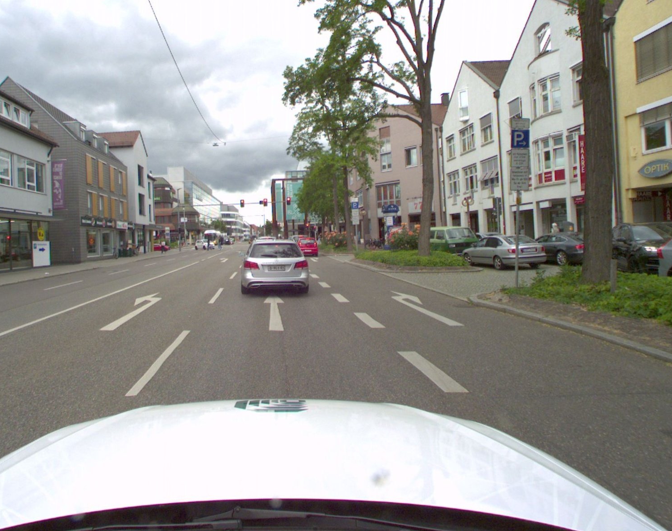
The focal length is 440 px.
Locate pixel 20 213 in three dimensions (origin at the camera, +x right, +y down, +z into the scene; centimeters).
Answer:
(-1778, -281, 2177)

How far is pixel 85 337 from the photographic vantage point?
6.24 metres

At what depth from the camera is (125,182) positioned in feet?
129

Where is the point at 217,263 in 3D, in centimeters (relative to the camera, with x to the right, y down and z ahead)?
(-704, -9, 2468)

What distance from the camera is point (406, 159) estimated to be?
165 feet

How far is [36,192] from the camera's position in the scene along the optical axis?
77.8ft

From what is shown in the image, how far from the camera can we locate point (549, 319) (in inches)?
316

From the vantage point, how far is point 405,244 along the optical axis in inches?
879

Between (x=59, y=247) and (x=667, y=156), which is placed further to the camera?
(x=59, y=247)

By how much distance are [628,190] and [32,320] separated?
2592 centimetres

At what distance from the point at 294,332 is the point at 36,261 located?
24156mm

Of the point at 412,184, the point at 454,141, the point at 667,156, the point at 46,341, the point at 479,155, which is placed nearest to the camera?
the point at 46,341

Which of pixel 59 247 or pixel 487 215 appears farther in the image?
pixel 487 215

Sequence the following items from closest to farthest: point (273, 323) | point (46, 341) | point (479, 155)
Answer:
point (46, 341) < point (273, 323) < point (479, 155)

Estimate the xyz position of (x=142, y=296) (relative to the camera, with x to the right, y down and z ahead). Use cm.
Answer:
(-518, 81, 1094)

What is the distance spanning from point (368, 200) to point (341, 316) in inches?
1884

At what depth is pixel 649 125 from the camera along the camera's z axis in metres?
23.9

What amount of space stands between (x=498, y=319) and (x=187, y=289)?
828cm

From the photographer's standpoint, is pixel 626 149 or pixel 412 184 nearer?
pixel 626 149

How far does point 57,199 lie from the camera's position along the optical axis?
2492cm

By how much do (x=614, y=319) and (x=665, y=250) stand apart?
581 centimetres

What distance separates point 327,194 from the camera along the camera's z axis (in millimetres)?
44715

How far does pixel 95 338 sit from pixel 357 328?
163 inches
